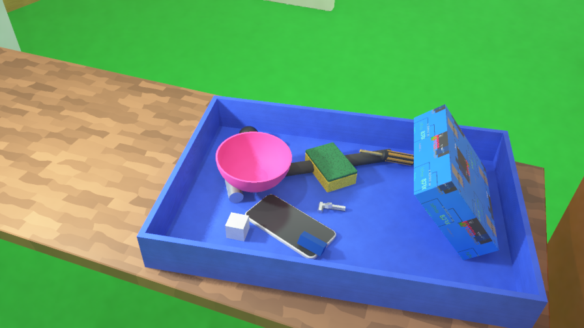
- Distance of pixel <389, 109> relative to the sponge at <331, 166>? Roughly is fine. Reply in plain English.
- Roughly 61 inches in a straight line.
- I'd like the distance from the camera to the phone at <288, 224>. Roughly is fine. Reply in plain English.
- Around 35 inches.
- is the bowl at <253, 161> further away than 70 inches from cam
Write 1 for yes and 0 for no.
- 0
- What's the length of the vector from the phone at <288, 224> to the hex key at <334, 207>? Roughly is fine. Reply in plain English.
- roughly 4 inches
